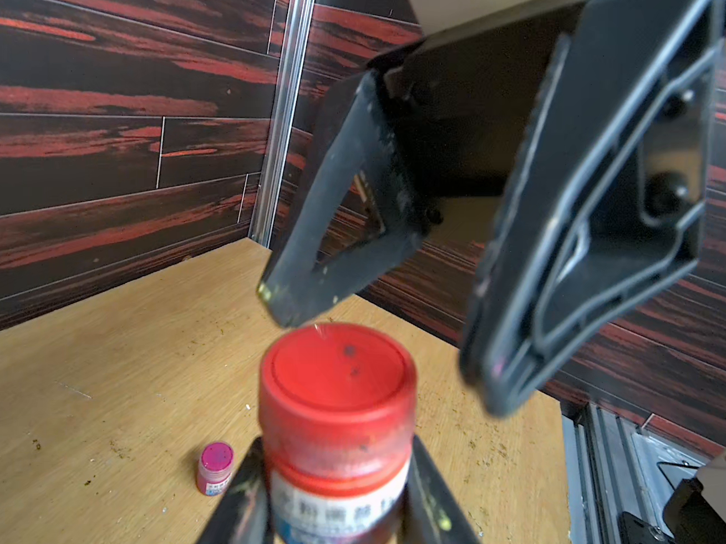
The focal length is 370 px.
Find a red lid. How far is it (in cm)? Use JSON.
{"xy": [321, 398], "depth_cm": 6.6}
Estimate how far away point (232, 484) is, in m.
0.08
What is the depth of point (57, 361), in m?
0.45
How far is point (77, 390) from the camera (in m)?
0.42
